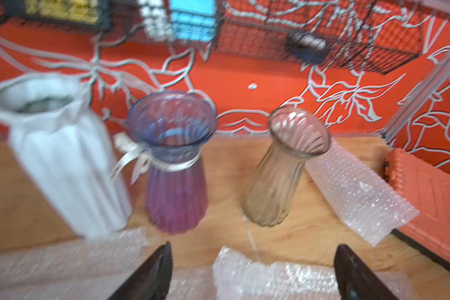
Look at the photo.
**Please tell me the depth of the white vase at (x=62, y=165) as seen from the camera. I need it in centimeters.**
Approx. 21.3 centimeters

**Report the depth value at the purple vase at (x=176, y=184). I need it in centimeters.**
Approx. 27.6 centimeters

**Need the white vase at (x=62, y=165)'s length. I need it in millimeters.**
Approx. 236 millimeters

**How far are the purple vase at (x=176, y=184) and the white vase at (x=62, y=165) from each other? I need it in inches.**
Approx. 4.7 inches

